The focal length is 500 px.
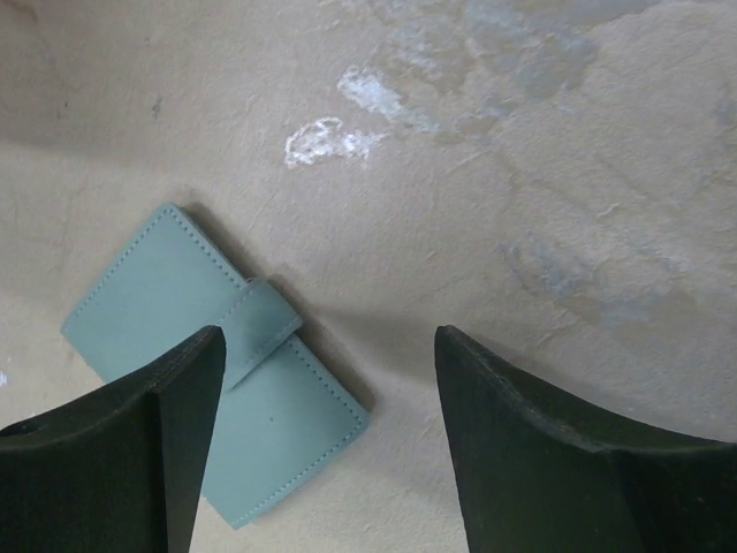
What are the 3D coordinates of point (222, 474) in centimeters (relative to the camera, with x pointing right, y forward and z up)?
(-5.4, 17.9, -7.3)

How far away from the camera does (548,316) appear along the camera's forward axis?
0.152 meters

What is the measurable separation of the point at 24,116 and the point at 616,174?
21.2 centimetres

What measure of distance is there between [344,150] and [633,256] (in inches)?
3.51

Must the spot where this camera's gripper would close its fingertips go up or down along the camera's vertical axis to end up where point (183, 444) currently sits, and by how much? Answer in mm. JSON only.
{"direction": "down", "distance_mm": 18}

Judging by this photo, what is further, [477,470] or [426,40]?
[426,40]

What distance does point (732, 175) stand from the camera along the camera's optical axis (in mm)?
133

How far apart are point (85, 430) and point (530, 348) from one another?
12.5 cm

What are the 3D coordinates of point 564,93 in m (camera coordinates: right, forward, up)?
(0.053, 0.139, 0.049)

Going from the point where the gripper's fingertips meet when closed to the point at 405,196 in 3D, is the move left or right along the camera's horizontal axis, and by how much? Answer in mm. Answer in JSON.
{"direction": "right", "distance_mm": 23}

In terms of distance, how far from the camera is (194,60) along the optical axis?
16.5 cm

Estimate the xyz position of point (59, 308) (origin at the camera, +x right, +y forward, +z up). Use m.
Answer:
(-0.133, 0.204, -0.014)

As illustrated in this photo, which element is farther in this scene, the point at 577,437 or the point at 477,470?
the point at 477,470

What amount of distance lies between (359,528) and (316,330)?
7.9 cm

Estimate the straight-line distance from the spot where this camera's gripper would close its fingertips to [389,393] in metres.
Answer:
0.037

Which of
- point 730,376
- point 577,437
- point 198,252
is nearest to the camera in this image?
point 577,437

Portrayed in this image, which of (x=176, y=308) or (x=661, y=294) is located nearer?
(x=661, y=294)

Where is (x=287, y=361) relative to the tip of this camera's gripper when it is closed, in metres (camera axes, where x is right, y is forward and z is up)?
(-0.015, 0.017, -0.011)

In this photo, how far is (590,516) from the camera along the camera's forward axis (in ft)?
0.204

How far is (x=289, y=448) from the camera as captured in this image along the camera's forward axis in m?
0.172

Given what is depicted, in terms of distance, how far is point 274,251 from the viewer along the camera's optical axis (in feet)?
0.564

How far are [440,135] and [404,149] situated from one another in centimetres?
1.1

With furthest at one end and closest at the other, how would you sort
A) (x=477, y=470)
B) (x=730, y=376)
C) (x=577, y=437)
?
(x=730, y=376)
(x=477, y=470)
(x=577, y=437)

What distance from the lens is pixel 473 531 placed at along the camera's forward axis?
111mm

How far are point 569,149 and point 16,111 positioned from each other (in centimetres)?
20.3

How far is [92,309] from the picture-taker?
0.181 meters

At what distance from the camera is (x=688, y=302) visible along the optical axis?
14.2 centimetres
